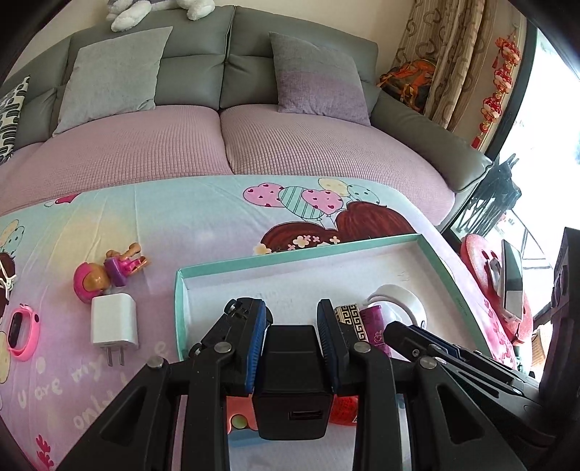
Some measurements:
depth reading for the point at [357, 150] (m) ... 0.515
camera range to the point at [218, 164] (m) ... 0.388
far object the point at [212, 401] vs the point at [344, 215] ... point at [344, 215]
nearer item, the point at [202, 94] vs the point at [364, 110] ... point at [202, 94]
camera range to the point at [121, 273] (m) ... 0.153
3D dist the point at [202, 94] to the point at [212, 401] (m) ... 0.906
measured distance the point at [218, 164] to the point at [364, 110] (m) ... 0.701
